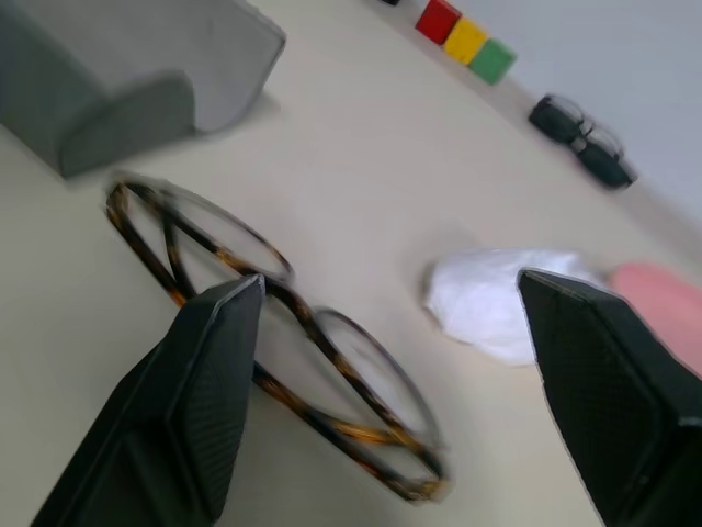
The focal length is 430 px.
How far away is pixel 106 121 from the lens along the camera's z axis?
0.141m

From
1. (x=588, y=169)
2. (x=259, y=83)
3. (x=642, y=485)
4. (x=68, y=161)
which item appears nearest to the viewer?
(x=642, y=485)

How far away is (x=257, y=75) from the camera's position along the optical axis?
0.216 m

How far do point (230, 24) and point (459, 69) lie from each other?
38.7 cm

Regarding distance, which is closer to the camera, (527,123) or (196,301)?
(196,301)

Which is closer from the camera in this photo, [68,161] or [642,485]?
[642,485]

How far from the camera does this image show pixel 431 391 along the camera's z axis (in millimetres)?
148

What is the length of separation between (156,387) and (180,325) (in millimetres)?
13

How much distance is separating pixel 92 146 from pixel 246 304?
96 mm

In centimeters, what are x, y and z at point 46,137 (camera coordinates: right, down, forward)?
(-9.4, -3.9, 13.3)

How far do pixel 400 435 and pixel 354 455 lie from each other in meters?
0.024

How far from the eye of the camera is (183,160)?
16.7 cm

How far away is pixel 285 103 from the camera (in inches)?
9.36

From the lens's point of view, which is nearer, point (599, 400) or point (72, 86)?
point (599, 400)

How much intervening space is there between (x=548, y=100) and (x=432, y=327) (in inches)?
19.67

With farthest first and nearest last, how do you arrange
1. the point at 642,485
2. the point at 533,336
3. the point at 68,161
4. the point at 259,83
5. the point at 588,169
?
the point at 588,169, the point at 259,83, the point at 68,161, the point at 533,336, the point at 642,485

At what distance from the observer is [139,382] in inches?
2.43

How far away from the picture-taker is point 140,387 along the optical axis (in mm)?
61

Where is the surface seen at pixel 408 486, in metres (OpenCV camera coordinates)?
(0.014, 0.052, 0.100)

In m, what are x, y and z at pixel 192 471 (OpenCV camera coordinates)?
(-0.022, 0.030, 0.062)

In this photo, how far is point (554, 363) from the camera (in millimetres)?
82

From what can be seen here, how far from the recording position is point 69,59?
141 millimetres

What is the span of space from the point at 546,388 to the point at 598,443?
0.062ft
